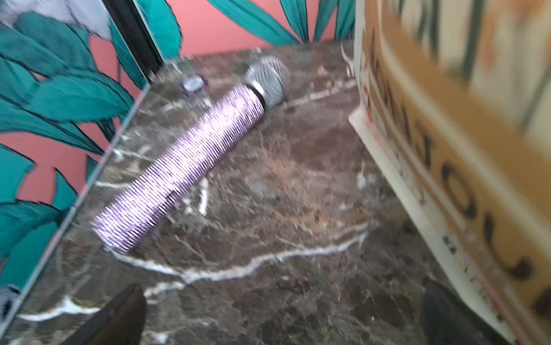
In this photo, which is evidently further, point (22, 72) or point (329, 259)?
point (22, 72)

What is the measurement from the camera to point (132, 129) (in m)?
0.361

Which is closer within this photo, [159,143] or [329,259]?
[329,259]

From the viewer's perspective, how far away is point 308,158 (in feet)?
0.924

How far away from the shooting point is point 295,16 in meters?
0.417

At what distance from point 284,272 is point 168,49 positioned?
425mm

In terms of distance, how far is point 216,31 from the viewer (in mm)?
448

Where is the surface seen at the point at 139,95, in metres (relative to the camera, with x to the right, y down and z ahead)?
(-0.238, -0.129, 0.488)

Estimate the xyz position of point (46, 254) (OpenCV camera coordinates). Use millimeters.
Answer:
(-256, 83, 333)

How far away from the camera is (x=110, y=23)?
41.5 cm

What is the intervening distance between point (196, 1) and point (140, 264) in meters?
0.360

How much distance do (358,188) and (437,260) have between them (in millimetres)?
76

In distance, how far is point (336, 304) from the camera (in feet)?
0.673

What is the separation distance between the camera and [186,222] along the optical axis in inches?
10.46

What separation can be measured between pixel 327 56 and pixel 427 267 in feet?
0.903

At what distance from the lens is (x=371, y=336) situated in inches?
7.50

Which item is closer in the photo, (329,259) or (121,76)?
(329,259)
